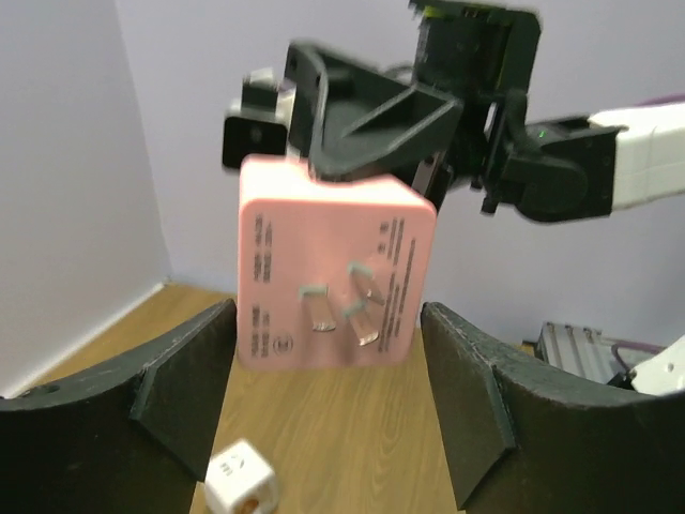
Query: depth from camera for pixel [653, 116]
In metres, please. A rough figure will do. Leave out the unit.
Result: 0.28
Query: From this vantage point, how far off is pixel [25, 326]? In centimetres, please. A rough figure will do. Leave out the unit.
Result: 60
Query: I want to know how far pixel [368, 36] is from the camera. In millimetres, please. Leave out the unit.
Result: 604
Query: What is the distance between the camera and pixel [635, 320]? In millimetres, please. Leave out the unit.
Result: 676
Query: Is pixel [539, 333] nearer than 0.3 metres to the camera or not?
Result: nope
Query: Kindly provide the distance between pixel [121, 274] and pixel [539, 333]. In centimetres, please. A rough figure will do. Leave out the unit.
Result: 75
